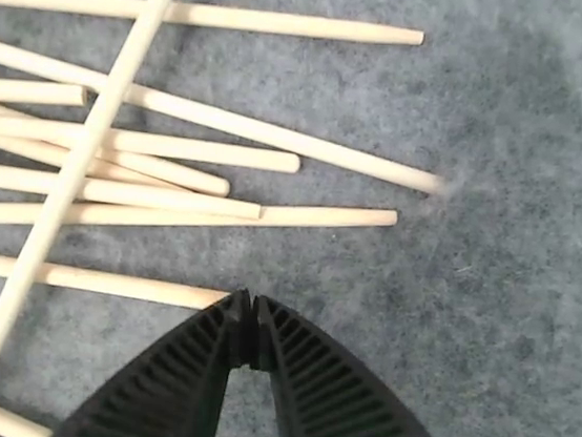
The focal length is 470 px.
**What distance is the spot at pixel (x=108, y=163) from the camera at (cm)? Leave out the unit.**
13.3

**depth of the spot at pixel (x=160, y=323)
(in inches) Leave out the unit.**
5.2

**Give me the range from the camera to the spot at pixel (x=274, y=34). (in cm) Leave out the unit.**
14.5

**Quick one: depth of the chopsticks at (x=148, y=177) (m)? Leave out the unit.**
0.134

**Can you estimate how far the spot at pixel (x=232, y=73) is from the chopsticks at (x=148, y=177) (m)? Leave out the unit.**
0.040

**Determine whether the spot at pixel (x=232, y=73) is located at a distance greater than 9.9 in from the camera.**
No

